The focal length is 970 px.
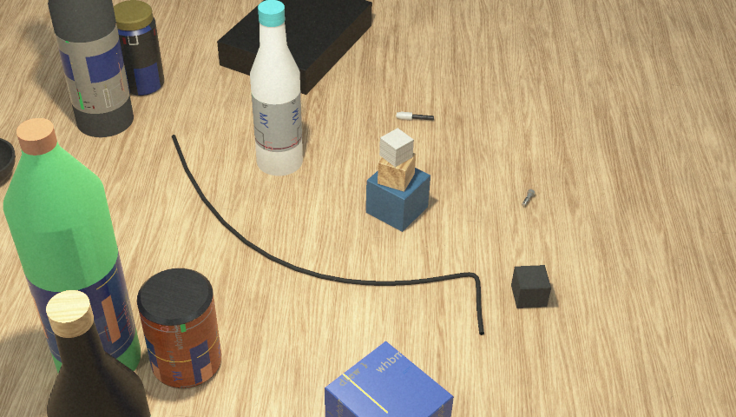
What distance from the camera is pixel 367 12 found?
4.777 ft

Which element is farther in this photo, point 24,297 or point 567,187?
point 567,187

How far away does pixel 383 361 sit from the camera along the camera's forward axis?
0.78 metres

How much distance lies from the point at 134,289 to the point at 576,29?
802 millimetres

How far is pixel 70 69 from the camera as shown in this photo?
1.21 meters

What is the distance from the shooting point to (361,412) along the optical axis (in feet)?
2.44

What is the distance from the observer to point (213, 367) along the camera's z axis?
998mm

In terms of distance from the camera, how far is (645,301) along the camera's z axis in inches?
43.19

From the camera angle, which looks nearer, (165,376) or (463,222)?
(165,376)

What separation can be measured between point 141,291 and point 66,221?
0.14 meters

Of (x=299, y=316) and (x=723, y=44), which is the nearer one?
(x=299, y=316)

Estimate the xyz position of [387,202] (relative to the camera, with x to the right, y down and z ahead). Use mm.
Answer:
(23, -7, 1152)

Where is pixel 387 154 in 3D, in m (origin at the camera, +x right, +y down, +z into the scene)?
(0.023, -0.063, 1.117)

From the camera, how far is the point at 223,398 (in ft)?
3.25

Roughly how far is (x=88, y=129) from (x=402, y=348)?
534 millimetres

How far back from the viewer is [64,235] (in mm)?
839

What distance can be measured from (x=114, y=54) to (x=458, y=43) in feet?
1.71

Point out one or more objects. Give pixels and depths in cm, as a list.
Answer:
- cube (396, 174): 112.4 cm
- can (180, 327): 92.6 cm
- bottle (276, 96): 114.9 cm
